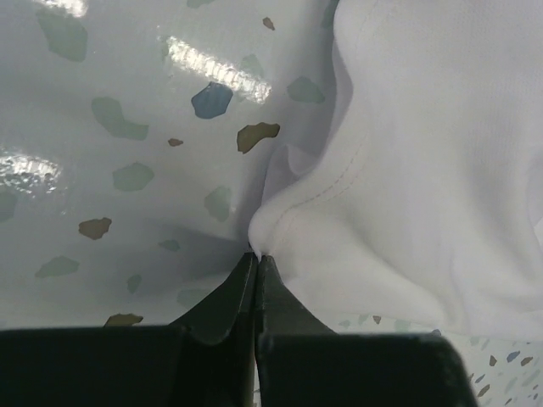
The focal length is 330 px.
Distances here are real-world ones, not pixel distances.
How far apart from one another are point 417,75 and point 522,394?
1.256 ft

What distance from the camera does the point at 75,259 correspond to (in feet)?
0.403

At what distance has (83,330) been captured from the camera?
0.034 metres

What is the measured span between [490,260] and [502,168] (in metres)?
0.066

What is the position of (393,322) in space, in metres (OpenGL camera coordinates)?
(0.076, -0.076, -0.214)

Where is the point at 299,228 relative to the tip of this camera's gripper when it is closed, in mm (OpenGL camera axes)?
(19, 14, -7)

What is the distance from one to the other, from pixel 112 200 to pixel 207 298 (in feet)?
0.186

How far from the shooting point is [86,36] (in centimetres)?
10.1

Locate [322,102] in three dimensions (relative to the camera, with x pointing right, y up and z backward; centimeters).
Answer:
(1.9, 4.4, -14.0)

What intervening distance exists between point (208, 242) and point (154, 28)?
0.269ft

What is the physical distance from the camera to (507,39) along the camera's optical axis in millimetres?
157

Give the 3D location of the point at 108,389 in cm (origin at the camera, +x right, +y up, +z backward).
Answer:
(-1.5, -1.7, -3.0)

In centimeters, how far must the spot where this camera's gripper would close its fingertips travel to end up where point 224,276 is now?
1.8

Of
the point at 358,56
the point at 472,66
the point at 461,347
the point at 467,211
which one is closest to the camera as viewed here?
the point at 358,56

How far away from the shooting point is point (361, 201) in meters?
0.158

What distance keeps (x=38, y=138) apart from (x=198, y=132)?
51 millimetres

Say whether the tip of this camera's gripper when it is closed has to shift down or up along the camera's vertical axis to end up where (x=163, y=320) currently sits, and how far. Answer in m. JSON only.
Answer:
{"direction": "down", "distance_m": 0.027}

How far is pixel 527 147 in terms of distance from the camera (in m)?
0.178

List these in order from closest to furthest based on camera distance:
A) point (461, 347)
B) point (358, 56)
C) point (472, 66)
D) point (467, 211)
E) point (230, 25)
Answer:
point (230, 25) → point (358, 56) → point (472, 66) → point (467, 211) → point (461, 347)

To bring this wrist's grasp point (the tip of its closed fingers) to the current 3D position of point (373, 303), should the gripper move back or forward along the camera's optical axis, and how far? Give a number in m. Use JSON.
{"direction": "forward", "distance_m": 0.043}

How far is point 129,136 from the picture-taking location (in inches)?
4.55

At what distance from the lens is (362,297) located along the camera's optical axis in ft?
0.612

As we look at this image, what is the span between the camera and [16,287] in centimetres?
11.8

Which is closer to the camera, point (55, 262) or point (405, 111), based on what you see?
point (55, 262)

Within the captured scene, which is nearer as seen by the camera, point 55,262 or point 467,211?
point 55,262

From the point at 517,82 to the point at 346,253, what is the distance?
0.404 ft

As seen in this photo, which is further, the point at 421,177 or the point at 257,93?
the point at 421,177
